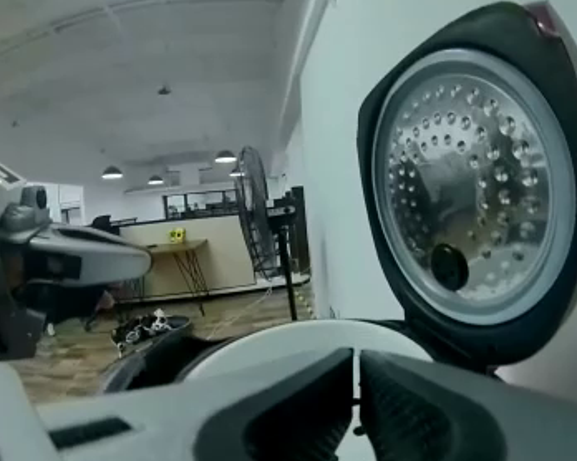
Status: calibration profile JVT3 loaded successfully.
Query: If I'm looking through this camera, how far away is the lid seen at (480, 189)? (Unit: meters)
Result: 0.14
Query: checking depth order, the spot at (297, 37) or the spot at (242, 320) nearer the camera?
Result: spot at (297, 37)
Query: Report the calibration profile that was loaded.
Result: JVT3
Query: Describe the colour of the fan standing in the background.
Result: The standing fan is black.
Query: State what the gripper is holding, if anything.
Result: Nothing visible
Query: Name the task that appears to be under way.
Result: Operating a rice cooker
